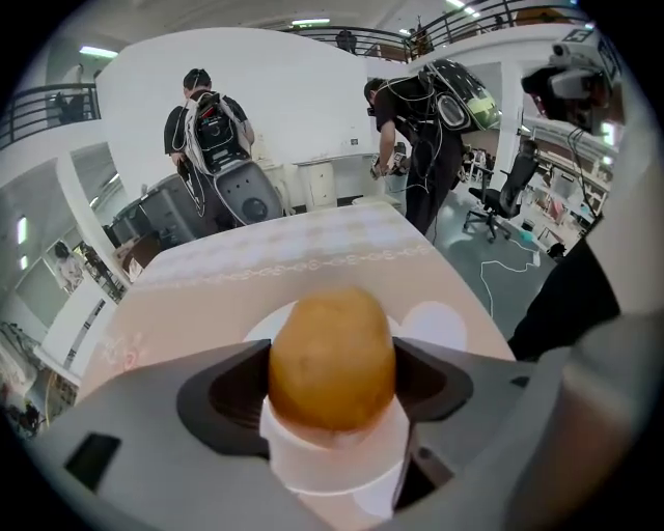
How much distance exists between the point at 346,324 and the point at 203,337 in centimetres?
17.1

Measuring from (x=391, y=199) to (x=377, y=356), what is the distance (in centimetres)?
142.7

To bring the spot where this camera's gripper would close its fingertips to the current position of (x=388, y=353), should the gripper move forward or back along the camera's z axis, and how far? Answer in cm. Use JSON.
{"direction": "back", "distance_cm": 2.9}

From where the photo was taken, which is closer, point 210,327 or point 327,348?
point 327,348

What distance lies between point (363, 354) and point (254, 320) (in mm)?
127

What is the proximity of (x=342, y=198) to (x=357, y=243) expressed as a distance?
2.205 m

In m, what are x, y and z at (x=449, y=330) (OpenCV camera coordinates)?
(0.108, 0.061, 0.117)

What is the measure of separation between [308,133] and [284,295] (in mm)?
2248

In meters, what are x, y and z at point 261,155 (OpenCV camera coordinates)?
(-0.907, -1.422, 1.699)

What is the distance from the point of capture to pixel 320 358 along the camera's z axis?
7.1 centimetres

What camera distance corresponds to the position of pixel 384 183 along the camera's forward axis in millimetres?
1824

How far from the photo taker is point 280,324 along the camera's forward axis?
0.136m

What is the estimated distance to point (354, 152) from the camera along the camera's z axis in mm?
1862

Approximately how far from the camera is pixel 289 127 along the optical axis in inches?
60.94

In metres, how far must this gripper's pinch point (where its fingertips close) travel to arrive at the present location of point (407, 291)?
0.090

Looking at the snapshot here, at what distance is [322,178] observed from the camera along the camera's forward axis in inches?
60.79

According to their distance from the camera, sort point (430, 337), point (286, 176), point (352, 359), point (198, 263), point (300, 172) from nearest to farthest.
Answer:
point (352, 359) < point (430, 337) < point (198, 263) < point (300, 172) < point (286, 176)

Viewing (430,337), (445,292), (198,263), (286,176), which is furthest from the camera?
(286,176)

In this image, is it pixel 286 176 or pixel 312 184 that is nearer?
pixel 312 184

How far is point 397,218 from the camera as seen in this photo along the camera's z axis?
27.6 centimetres

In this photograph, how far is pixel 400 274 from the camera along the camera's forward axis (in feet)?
0.578

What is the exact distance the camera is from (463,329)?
0.376ft

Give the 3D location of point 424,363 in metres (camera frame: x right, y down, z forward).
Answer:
(0.046, 0.050, 0.063)

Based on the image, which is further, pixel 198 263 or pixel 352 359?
pixel 198 263

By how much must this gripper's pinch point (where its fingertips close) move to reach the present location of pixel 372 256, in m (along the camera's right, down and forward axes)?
(0.048, -0.063, 0.096)

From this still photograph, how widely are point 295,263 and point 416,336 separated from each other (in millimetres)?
170

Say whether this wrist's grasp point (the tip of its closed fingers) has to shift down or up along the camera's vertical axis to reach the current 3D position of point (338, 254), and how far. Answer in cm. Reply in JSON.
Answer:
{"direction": "up", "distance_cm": 6.6}
